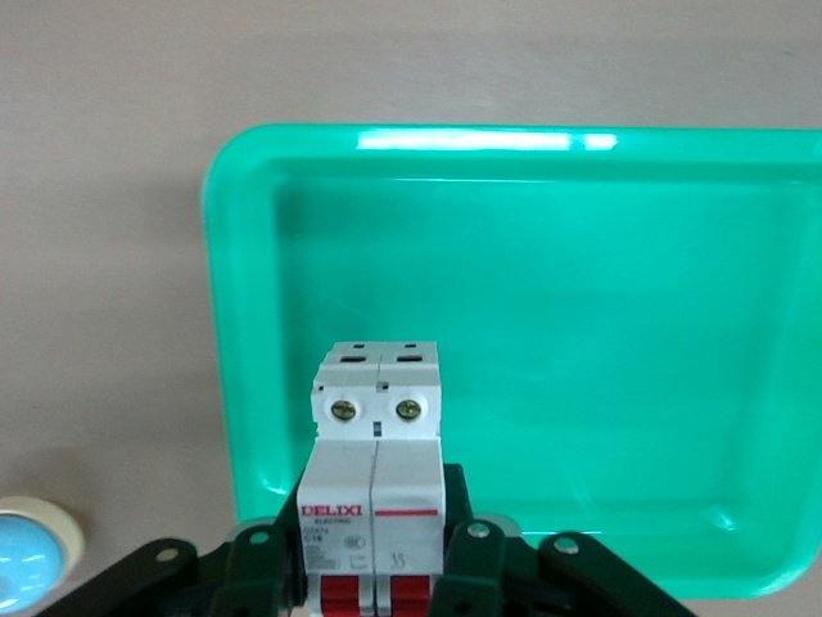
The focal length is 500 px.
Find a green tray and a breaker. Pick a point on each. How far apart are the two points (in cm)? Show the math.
Green tray: at (612, 283), depth ~ 26.8 cm
Breaker: at (373, 485), depth ~ 12.3 cm
Gap across the image ~ 13.1 cm
Depth gap = 26.8 - 12.3 = 14.5 cm
Total distance = sqrt(gap across the image**2 + depth gap**2) = sqrt(13.1**2 + 14.5**2) = 19.5 cm
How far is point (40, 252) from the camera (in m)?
0.258
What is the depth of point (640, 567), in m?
0.299
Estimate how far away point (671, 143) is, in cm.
22.5
